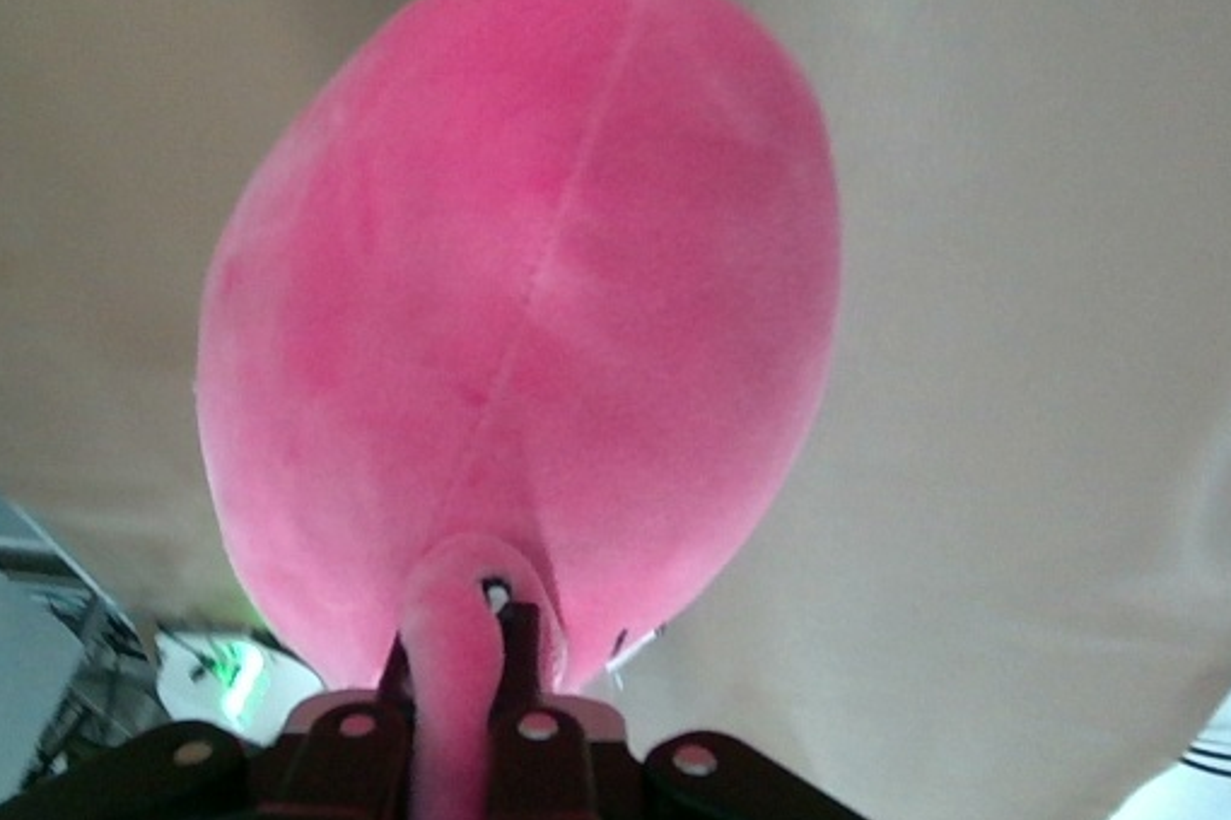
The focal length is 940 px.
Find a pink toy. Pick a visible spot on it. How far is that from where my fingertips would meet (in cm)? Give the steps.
Where the fingertips would meet: at (469, 696), depth ~ 16.4 cm
Pink toy: at (522, 309), depth ~ 15.9 cm
Ahead = object depth - fingertip depth = 15.9 - 16.4 = -0.5 cm
Right of the fingertips ~ 0.9 cm
Down from the fingertips ~ -6.8 cm
Total distance = sqrt(ahead**2 + right**2 + down**2) = sqrt((-0.5)**2 + 0.9**2 + (-6.8)**2) = 6.9 cm
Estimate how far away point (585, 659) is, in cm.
16.4
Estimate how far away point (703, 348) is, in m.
0.167
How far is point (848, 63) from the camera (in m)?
0.430
